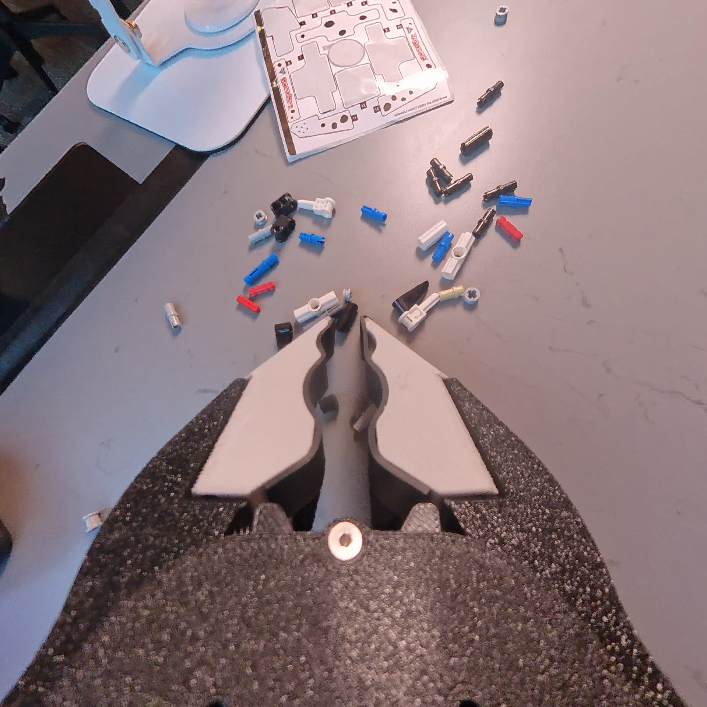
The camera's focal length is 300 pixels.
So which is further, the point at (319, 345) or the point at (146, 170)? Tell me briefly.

It would be the point at (146, 170).

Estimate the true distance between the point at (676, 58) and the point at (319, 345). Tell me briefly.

About 24.3 centimeters, straight-line.

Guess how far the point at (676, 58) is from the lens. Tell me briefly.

It's about 15.7 centimeters away.

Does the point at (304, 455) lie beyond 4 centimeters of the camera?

yes

